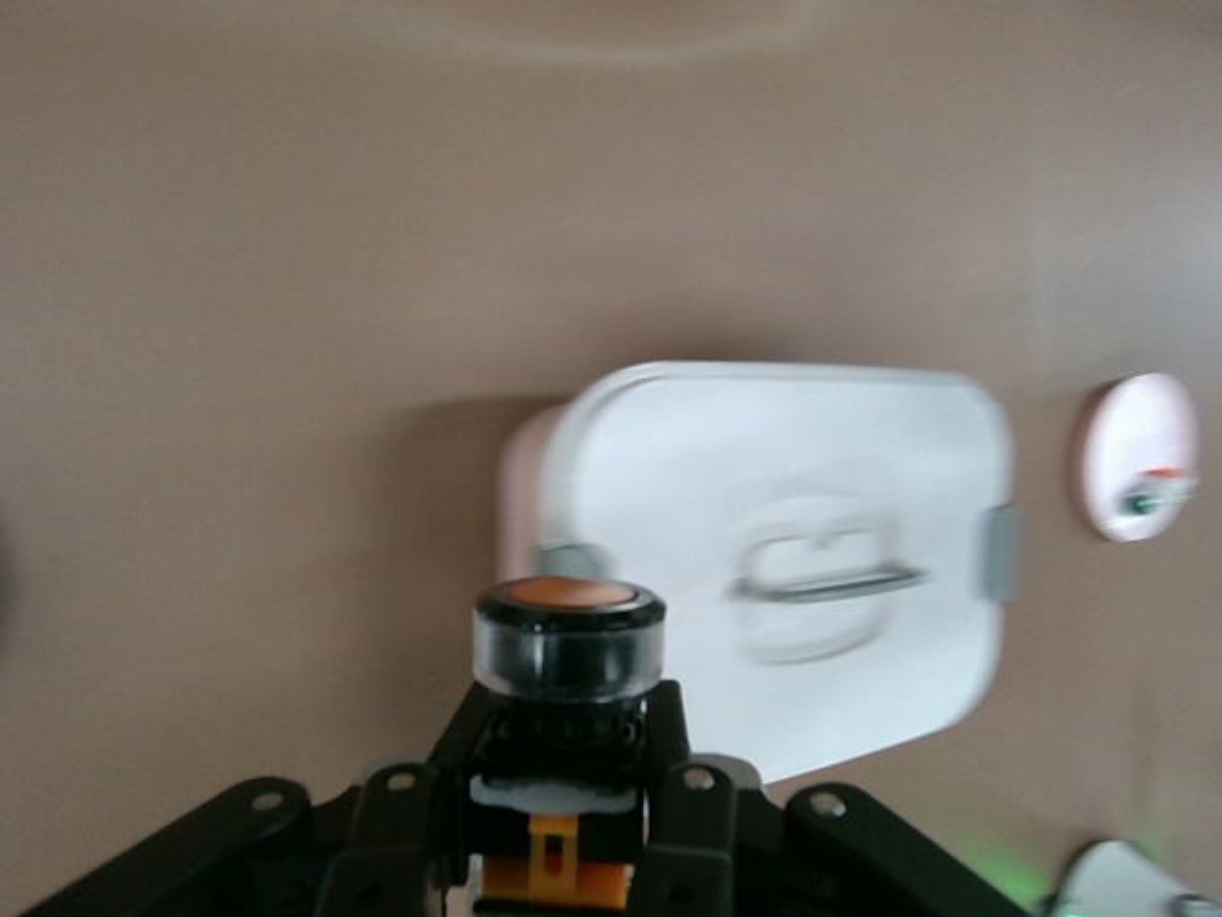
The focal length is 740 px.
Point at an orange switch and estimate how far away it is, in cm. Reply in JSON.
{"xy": [569, 660], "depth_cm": 12.6}
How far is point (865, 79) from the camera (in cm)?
59.4
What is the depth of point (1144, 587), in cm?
86.1
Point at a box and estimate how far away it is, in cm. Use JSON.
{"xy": [785, 554], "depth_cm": 40.9}
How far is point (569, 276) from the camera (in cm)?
49.5
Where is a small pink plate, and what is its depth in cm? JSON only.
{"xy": [1133, 461], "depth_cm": 80.8}
